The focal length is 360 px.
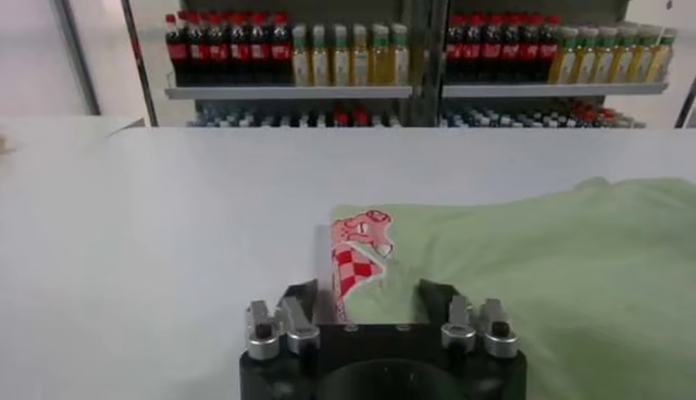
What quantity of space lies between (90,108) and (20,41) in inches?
13.43

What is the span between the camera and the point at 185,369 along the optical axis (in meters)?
0.182

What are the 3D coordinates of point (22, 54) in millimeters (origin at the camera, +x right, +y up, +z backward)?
(-1419, 640, -1528)

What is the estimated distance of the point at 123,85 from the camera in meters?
1.796

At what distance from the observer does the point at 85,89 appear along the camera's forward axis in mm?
1708

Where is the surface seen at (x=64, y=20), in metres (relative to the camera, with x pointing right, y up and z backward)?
(-1.263, 0.807, -1.558)

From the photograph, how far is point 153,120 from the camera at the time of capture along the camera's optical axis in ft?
3.822

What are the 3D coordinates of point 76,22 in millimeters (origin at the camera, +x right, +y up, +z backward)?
(-1287, 848, -1656)

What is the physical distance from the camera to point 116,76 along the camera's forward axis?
1.778m

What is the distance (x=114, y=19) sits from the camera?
1.657 metres

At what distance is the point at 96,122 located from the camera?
1.665ft

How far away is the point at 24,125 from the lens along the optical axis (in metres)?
0.496

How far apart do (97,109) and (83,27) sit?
14.66 inches

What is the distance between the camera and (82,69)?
1674 mm
